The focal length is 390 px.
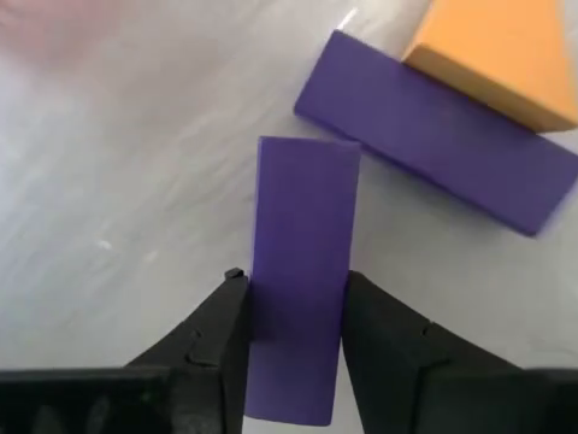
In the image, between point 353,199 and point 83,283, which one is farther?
point 83,283

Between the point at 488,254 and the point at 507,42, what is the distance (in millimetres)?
66

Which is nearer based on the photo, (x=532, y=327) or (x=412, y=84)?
(x=412, y=84)

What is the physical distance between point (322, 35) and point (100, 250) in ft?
0.35

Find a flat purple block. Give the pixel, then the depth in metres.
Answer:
(299,205), 0.094 metres

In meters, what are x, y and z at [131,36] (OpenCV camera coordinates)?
(-0.052, -0.059, 0.125)

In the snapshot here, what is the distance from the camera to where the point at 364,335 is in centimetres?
8.1

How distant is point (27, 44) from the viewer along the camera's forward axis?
0.13 m

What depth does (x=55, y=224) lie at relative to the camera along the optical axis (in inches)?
5.39

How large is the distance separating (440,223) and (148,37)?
11.2 cm

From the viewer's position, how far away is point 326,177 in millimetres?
93

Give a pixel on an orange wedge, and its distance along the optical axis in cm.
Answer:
(497, 60), 9.2 cm

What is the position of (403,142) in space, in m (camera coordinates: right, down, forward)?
(0.030, -0.019, 0.105)

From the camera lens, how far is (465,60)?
0.09 meters

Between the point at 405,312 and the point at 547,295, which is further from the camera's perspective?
the point at 547,295

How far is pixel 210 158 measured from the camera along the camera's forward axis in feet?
0.43

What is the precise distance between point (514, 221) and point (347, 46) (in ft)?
0.21

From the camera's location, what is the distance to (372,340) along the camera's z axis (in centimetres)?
7.7

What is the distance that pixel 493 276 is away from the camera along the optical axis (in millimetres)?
131
